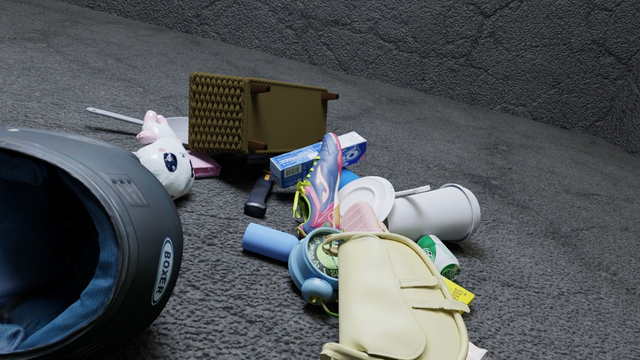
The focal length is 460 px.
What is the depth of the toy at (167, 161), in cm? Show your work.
Opposite edges: (143, 120), (190, 190)
Actual size ≈ 16.2 cm
Size in the image = √((190 - 143)² + (190 - 120)²) = 84 px
Distance = focal length · actual size / size in the image = 460 · 16.2 / 84 = 88.7 cm
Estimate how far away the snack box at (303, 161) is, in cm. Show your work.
Opposite edges: (271, 175), (366, 143)
Actual size ≈ 22.5 cm
Size in the image = √((366 - 271)² + (175 - 143)²) = 100 px
Distance = focal length · actual size / size in the image = 460 · 22.5 / 100 = 103.5 cm
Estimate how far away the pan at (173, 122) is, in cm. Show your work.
Opposite edges: (85, 108), (188, 147)
Actual size ≈ 27.3 cm
Size in the image = √((188 - 85)² + (147 - 108)²) = 110 px
Distance = focal length · actual size / size in the image = 460 · 27.3 / 110 = 114.2 cm
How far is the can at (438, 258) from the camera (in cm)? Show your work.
Opposite edges: (424, 235), (457, 276)
Actual size ≈ 10.2 cm
Size in the image = √((457 - 424)² + (276 - 235)²) = 53 px
Distance = focal length · actual size / size in the image = 460 · 10.2 / 53 = 88.5 cm
